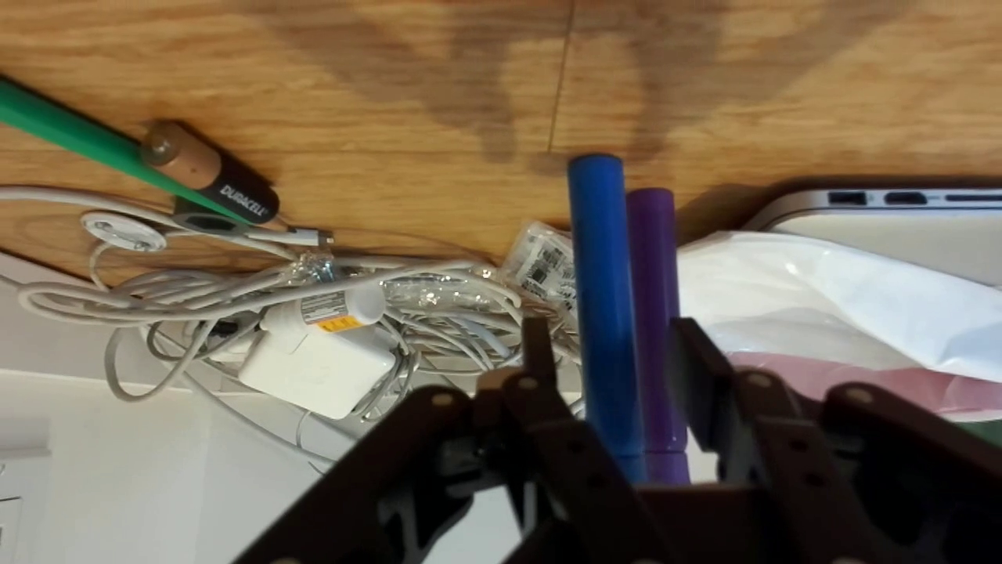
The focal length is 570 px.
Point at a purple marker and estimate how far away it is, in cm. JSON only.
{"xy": [657, 312], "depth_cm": 19.9}
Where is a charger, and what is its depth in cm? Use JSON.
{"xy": [322, 368], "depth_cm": 33.3}
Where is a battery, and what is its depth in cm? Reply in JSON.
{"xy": [211, 171], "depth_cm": 17.1}
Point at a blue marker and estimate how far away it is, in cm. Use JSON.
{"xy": [601, 297], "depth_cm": 17.1}
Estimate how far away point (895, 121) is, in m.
0.159
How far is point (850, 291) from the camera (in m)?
0.233
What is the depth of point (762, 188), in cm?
20.3
